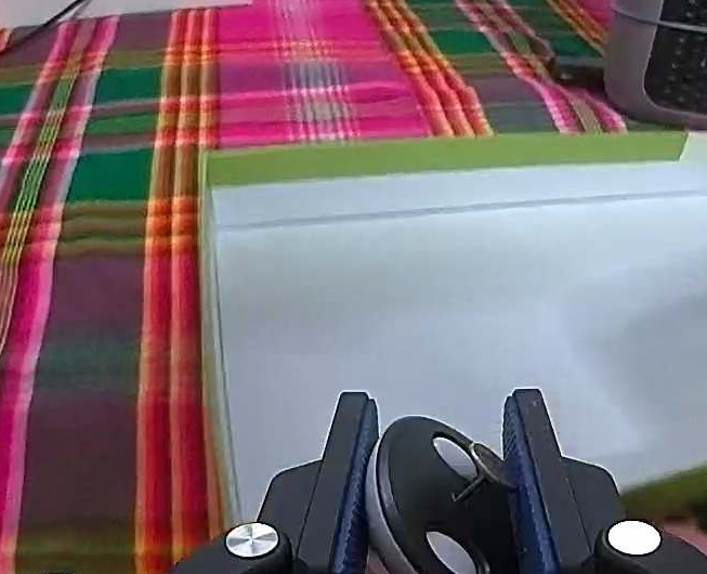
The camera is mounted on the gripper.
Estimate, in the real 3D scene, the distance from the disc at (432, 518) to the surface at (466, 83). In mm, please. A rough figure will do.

285

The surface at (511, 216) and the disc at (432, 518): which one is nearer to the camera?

disc at (432, 518)

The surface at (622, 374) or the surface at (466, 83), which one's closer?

surface at (622, 374)

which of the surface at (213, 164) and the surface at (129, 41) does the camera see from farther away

surface at (129, 41)

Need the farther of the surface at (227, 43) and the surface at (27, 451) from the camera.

surface at (227, 43)

